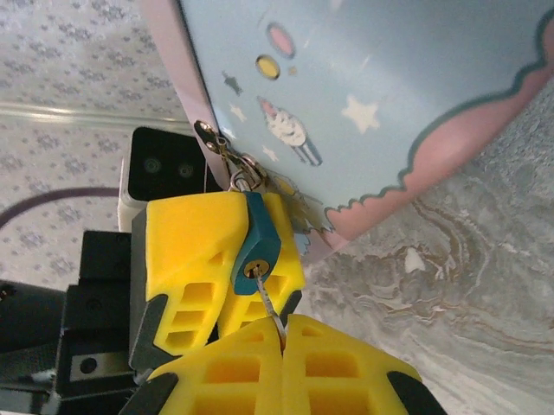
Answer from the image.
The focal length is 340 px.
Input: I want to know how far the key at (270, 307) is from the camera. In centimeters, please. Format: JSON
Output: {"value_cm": 9.6}
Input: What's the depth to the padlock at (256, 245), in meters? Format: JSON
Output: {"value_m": 0.098}
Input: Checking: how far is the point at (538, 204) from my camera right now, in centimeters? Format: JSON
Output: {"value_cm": 15.3}
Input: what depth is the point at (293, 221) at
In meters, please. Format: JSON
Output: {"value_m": 0.126}
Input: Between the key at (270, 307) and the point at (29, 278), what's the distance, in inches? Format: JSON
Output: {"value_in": 31.5}
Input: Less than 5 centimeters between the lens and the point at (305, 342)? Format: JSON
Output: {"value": false}
